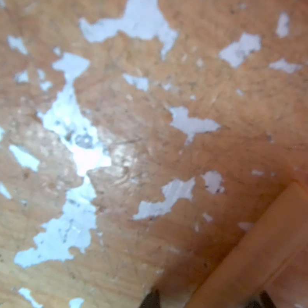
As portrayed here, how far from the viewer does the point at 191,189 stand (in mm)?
82

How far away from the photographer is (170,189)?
0.08 metres

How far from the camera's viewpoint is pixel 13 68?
0.264 feet

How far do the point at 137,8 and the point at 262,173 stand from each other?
0.179ft

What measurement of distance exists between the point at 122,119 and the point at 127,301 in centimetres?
6.5

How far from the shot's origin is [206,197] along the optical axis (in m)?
0.08

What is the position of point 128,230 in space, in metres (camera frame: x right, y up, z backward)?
(-0.008, -0.024, -0.091)

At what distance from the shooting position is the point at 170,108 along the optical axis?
75 mm

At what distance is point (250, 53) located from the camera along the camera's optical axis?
6.6 centimetres

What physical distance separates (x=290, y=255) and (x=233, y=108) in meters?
0.05

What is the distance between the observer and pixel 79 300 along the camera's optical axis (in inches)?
4.12

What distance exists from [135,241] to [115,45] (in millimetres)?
58

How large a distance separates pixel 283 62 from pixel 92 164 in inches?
2.44

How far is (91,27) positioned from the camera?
7.3cm

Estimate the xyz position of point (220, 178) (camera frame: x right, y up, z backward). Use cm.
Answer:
(2.1, -0.7, -7.9)

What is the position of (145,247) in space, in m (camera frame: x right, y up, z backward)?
(-0.002, -0.030, -0.092)

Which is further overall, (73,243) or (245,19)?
(73,243)

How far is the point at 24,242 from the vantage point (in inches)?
3.92

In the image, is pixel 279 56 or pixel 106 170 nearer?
pixel 279 56

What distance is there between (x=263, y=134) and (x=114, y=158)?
0.148 feet
